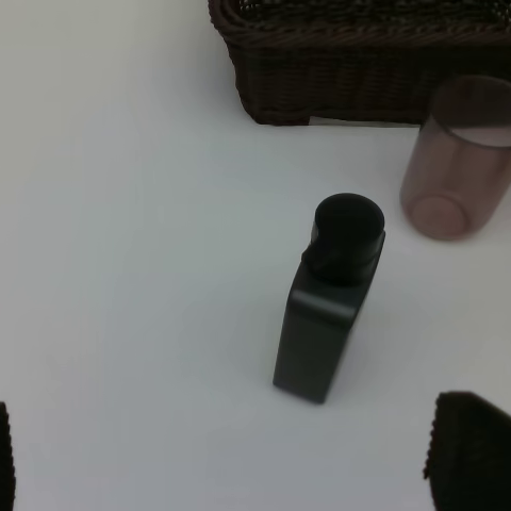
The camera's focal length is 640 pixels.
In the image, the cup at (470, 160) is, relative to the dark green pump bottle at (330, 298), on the right.
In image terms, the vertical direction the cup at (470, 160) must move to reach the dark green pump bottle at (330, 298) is down.
